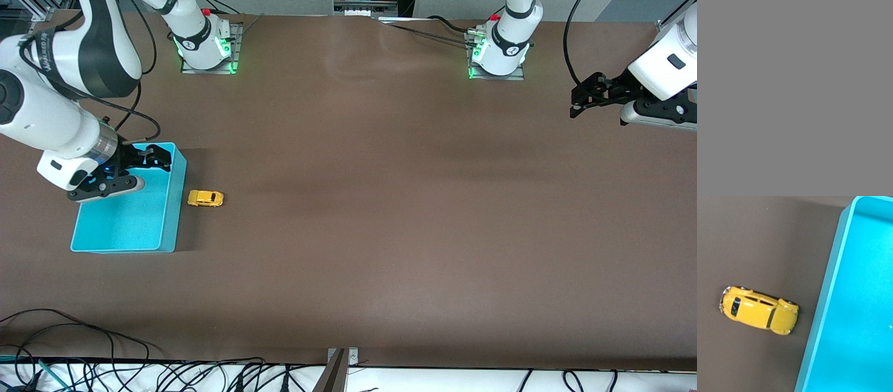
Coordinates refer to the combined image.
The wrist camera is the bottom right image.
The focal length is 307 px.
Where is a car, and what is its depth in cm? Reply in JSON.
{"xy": [758, 311], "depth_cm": 40.7}
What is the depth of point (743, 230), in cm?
41.7
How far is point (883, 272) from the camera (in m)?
0.428
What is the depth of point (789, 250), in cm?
42.3
